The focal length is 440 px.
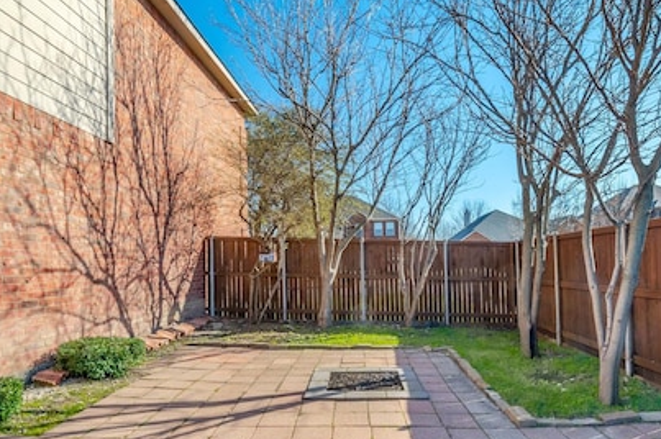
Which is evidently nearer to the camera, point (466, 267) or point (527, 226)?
point (527, 226)

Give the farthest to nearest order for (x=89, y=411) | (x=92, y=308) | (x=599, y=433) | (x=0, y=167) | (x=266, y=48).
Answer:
(x=266, y=48), (x=92, y=308), (x=0, y=167), (x=89, y=411), (x=599, y=433)

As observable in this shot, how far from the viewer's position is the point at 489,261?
8304 mm

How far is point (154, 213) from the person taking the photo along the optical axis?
7942 mm

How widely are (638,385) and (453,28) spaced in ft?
14.1

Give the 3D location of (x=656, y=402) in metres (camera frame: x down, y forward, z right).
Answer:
(1.60, 3.41, 2.87)

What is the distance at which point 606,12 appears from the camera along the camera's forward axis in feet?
11.1

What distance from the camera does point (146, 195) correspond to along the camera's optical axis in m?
7.73

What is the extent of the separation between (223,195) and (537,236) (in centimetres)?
695

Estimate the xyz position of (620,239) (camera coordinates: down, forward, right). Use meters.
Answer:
(0.21, 4.05, 2.90)

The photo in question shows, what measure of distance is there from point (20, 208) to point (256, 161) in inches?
222

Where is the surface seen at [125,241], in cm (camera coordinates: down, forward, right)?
(39, 709, -308)

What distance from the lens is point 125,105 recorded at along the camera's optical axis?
289 inches

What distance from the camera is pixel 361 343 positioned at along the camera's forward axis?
6.50 m

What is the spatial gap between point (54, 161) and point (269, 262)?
13.6 ft

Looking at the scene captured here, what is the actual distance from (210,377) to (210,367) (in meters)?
0.48

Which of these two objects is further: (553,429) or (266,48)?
(266,48)

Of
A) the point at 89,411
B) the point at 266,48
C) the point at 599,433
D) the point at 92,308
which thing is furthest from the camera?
the point at 266,48

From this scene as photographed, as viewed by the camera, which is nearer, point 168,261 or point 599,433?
point 599,433

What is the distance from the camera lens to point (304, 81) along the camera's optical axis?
7.66 metres

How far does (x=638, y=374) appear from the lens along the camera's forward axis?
420 cm

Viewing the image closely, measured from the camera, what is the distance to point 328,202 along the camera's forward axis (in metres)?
10.4

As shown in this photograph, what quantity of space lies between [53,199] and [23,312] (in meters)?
1.37
